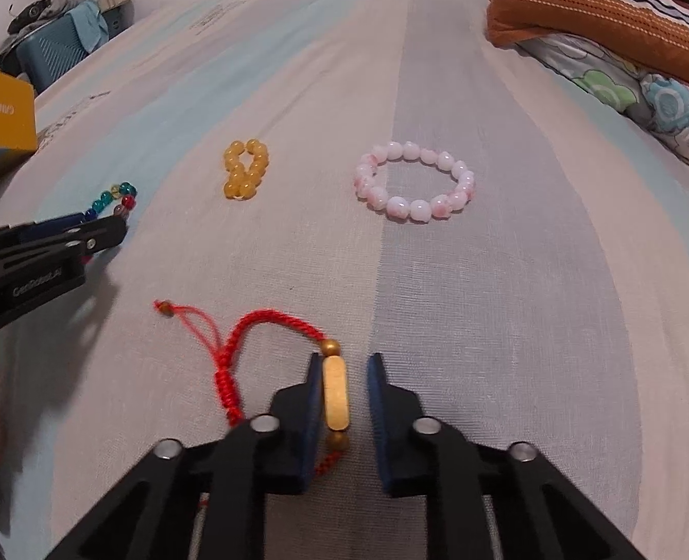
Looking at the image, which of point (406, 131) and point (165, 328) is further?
point (406, 131)

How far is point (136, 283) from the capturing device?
13.9 centimetres

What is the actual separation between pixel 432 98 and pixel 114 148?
31.0 cm

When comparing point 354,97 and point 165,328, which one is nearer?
point 165,328

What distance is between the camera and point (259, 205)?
168 millimetres

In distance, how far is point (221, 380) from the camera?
11.0 cm

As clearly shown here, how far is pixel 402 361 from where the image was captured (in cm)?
12.0

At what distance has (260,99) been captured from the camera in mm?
259

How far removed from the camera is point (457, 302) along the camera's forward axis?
0.443 ft

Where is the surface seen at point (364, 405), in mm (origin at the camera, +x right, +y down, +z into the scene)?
(7, 46, 111)

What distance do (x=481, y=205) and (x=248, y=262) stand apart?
0.133m

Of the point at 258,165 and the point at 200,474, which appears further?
the point at 258,165

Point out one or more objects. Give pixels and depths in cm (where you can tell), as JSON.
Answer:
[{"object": "pink-white bead bracelet", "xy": [412, 180]}, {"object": "gold bar", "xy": [334, 396], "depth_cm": 10.7}, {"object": "yellow bead bracelet", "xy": [245, 168]}]

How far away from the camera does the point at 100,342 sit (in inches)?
4.73

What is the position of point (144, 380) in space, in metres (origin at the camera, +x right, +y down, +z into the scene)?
(-0.086, 0.043, 0.112)

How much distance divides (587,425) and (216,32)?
0.833m

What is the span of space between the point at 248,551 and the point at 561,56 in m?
0.769

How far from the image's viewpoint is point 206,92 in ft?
0.927
